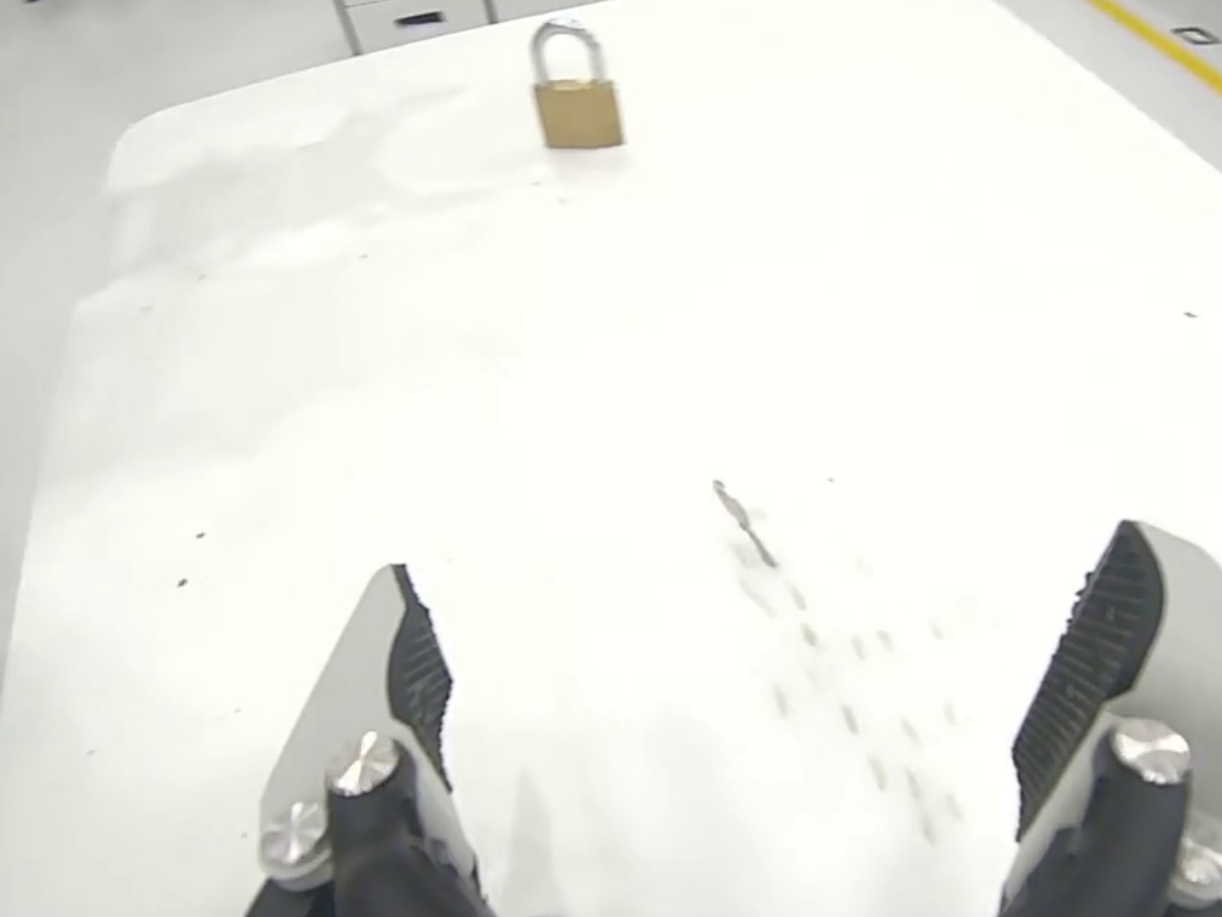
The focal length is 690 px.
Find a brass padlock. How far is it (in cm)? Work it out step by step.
Position in the image: (580, 113)
Opposite edges: (533, 93), (606, 78)
Size in the image = sqrt((606 - 533)**2 + (93 - 78)**2) = 75 px
Actual size ~ 4.0 cm
Depth = focal length * actual size / size in the image = 690 * 4.0 / 75 = 36.8 cm
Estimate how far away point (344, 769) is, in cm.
8.3
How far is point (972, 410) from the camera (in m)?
0.26
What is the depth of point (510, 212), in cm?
35.1
